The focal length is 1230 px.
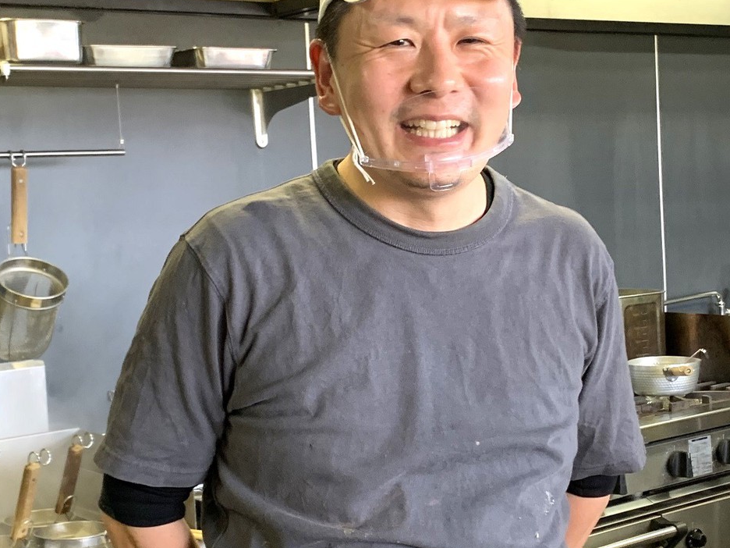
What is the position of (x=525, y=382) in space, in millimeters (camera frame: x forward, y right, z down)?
(1332, 175, 118)

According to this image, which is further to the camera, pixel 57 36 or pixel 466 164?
pixel 57 36

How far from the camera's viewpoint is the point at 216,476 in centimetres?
137

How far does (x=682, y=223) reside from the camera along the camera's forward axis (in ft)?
13.9

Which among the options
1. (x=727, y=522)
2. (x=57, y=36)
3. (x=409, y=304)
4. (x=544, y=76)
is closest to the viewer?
(x=409, y=304)

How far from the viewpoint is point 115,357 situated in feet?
9.86

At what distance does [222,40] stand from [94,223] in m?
0.58

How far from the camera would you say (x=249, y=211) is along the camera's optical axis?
1341 millimetres

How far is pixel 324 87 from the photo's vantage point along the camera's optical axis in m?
1.41

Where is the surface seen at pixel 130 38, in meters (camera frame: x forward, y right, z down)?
(3.00, -0.56, -0.56)

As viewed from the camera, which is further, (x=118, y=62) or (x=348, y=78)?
(x=118, y=62)

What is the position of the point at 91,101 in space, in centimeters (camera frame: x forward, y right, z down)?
(295, -65, -41)

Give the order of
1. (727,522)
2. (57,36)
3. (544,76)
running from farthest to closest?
(544,76)
(727,522)
(57,36)

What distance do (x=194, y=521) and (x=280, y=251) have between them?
1.37 metres

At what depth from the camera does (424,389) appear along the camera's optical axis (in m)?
1.28

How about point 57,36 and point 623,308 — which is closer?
point 57,36

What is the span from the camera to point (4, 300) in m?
2.69

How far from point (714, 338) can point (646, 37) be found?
3.68ft

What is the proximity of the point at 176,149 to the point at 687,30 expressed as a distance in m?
2.00

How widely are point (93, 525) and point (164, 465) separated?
1.33m

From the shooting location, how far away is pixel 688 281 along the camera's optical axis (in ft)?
13.9

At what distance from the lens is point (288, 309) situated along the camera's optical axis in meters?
1.29

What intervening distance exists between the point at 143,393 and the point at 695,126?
3347 millimetres
